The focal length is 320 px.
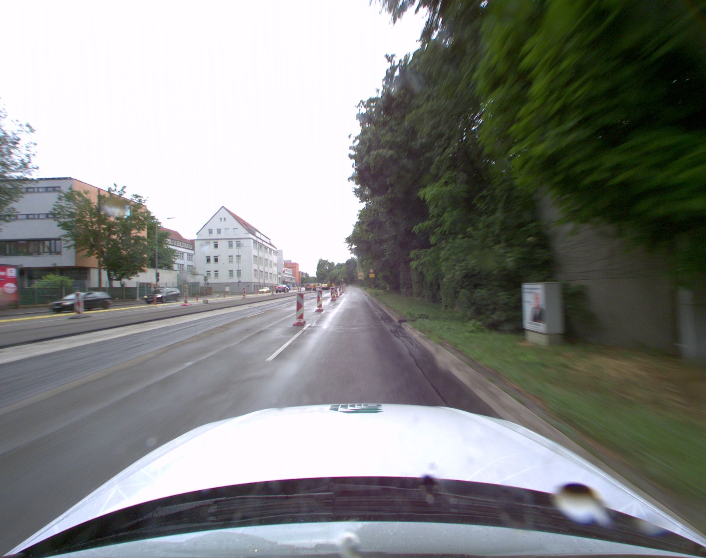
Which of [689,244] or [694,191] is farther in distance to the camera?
[689,244]

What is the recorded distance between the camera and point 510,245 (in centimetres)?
915

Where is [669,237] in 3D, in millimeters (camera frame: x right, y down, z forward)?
(4963, -633, 5018)

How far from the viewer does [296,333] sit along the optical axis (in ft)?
33.3

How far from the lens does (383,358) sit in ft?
21.6

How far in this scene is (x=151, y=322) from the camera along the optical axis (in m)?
14.1

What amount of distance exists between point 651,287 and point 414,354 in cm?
489

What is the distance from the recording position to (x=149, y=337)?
9.89 m

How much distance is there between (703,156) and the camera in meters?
3.66

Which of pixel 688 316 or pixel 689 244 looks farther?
pixel 688 316

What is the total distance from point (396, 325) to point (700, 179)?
867 cm

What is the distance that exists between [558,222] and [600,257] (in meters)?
2.77

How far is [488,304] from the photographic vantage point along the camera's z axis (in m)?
8.68

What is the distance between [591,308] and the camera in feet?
23.9

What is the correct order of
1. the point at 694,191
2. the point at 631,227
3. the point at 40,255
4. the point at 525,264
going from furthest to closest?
the point at 40,255 > the point at 525,264 > the point at 631,227 > the point at 694,191

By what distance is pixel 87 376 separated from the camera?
5548 millimetres

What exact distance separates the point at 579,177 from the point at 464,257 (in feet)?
17.3

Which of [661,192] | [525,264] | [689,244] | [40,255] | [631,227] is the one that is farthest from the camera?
[40,255]

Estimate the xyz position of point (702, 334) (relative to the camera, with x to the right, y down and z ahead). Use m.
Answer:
(6.06, 0.95, 5.54)

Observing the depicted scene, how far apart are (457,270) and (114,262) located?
39124 mm

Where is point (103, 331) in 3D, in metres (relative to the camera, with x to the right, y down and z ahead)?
(-8.97, 1.87, 11.38)

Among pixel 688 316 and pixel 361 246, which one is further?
pixel 361 246

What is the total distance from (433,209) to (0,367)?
12.9 m
